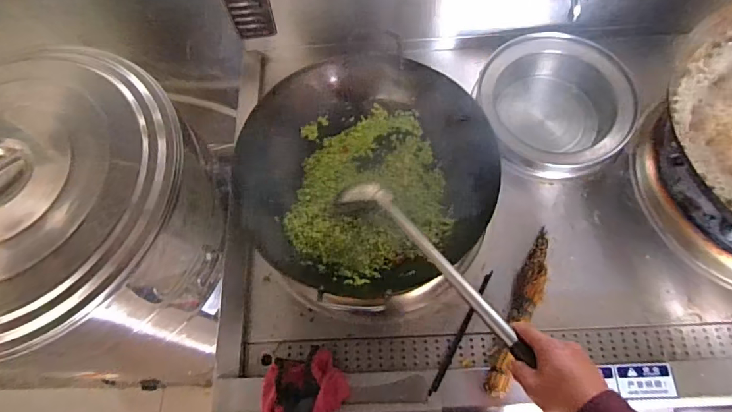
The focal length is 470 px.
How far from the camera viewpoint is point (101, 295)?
799 mm

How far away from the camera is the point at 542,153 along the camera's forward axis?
0.91 meters

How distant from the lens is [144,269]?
0.84 m

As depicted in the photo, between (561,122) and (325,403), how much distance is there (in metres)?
0.70

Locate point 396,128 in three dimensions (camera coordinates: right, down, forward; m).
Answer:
(0.060, -0.152, 0.913)

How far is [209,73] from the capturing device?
1.32 meters

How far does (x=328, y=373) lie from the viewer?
2.494ft

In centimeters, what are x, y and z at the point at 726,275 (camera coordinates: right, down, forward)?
(63.9, 12.3, 83.5)

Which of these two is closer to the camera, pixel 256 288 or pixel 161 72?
pixel 256 288

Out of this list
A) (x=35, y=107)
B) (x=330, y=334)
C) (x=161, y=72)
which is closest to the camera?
(x=330, y=334)

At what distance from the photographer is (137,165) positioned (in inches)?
33.40

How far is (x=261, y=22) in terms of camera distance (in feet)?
3.08

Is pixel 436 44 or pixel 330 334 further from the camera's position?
pixel 436 44

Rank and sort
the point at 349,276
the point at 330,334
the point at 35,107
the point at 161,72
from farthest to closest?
the point at 161,72 → the point at 35,107 → the point at 330,334 → the point at 349,276

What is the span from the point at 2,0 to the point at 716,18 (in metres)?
1.63

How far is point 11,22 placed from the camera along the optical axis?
1.27 meters

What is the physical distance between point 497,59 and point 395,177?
330mm

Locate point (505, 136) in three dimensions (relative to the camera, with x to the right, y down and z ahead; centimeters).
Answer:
(27.6, -13.8, 92.8)

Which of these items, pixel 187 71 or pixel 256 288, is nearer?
pixel 256 288

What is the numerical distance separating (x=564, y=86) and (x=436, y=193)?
1.173 ft

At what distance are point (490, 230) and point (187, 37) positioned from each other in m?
0.92

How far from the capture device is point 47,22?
1254 millimetres

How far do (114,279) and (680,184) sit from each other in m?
0.99
